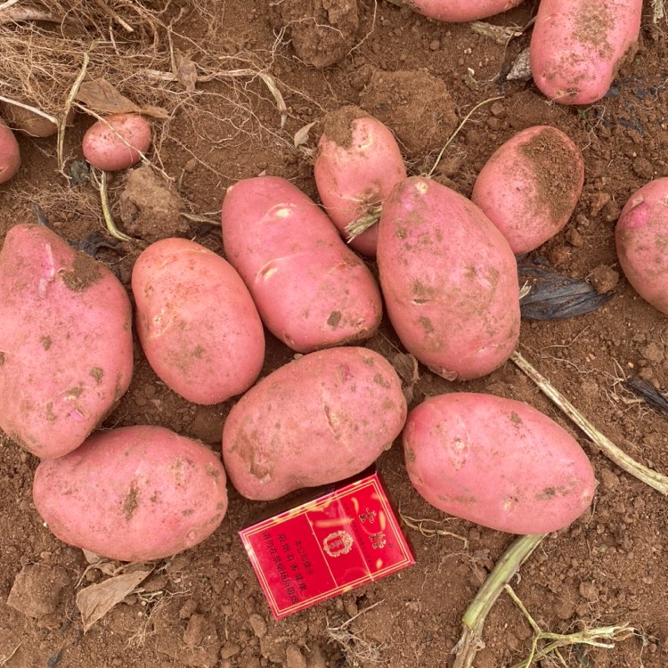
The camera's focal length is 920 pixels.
distance the dead leaf @ [112, 100] and the red cigarette pack @ [326, 546]
In metres, please. Format: JSON
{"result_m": 0.306}
How far from the camera would you say the dead leaf @ [112, 100] is in metres? Format: JSON
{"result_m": 0.580}
From where this photo was taken, how far away is the potato with dirt on skin @ [446, 280] in metres? Format: JSON
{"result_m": 0.514}
